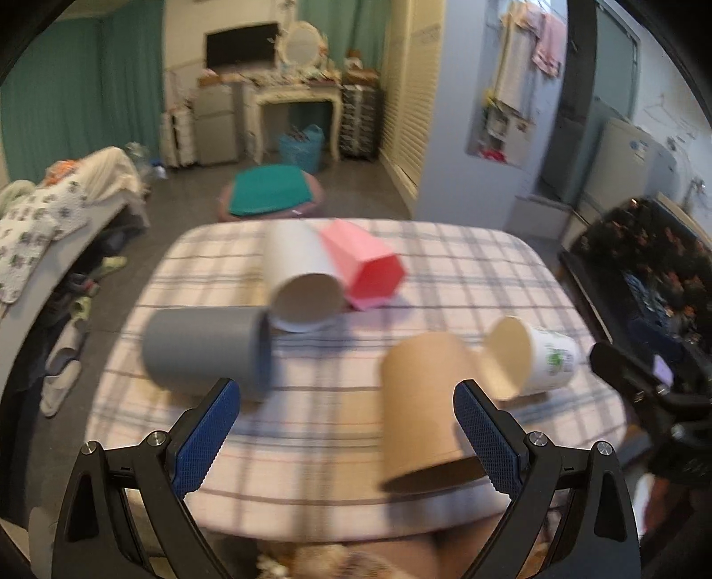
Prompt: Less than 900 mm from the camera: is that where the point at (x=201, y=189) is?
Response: No

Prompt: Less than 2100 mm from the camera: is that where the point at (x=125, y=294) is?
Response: Yes

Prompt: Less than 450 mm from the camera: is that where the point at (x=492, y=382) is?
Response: Yes

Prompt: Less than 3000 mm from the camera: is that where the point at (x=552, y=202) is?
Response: Yes

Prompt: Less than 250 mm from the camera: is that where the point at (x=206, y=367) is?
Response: Yes

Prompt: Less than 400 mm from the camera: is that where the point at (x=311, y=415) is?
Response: Yes

